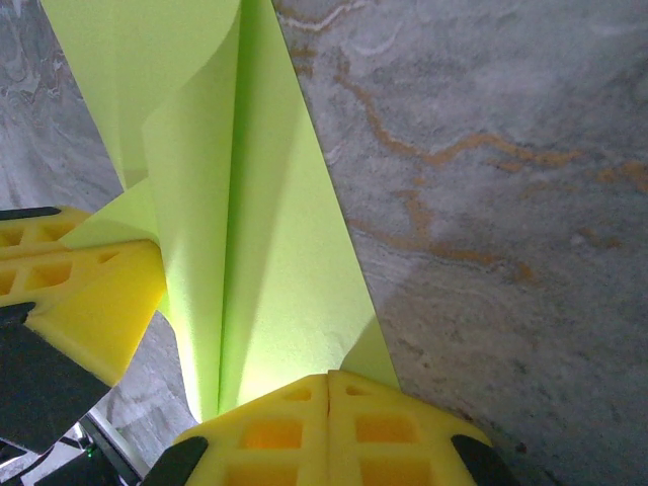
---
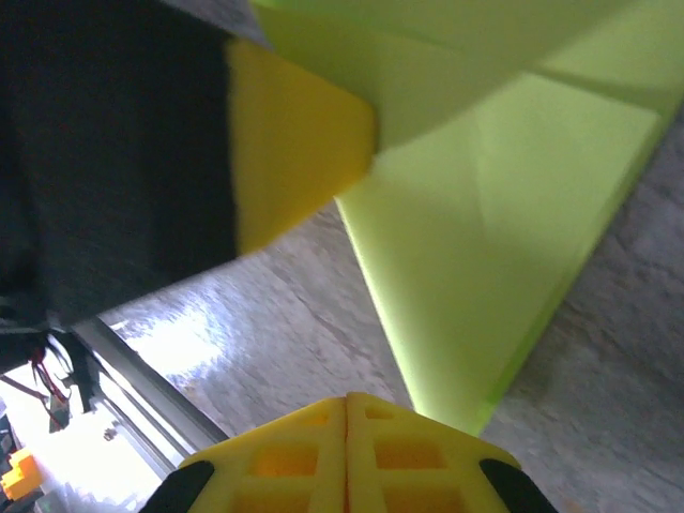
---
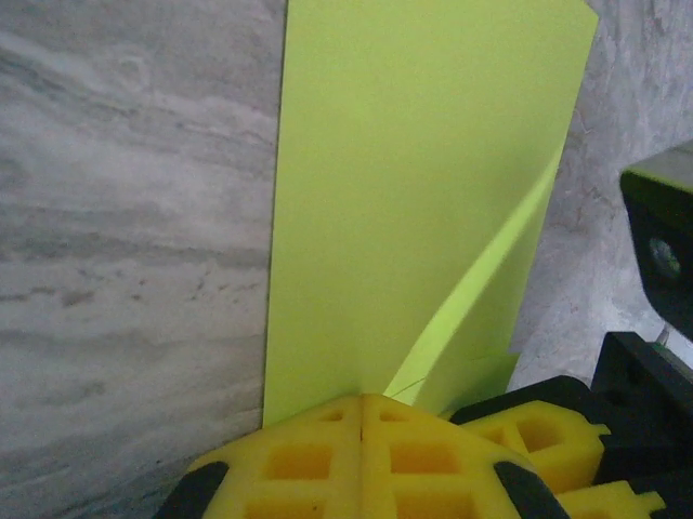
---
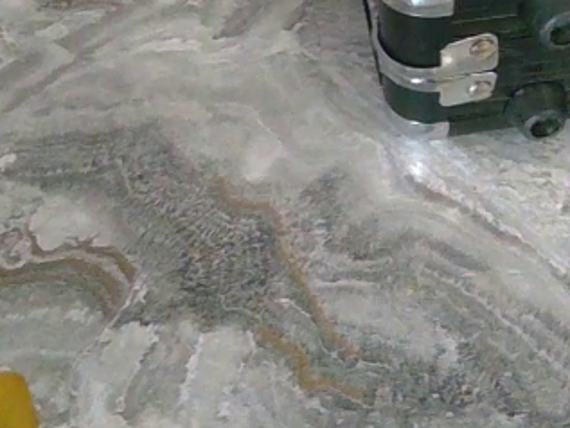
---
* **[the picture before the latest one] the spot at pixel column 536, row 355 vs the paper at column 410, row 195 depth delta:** 9.1 cm
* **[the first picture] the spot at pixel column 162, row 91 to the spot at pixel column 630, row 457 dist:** 12.0 cm
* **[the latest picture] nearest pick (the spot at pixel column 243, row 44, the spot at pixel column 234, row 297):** the spot at pixel column 234, row 297
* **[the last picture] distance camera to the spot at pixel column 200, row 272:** 17.9 cm
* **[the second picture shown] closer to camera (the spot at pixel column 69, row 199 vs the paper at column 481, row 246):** the spot at pixel column 69, row 199
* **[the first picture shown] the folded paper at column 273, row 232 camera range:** 8.9 cm
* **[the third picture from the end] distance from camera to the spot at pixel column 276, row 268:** 13.2 cm
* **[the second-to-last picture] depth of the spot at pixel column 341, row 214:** 7.4 cm
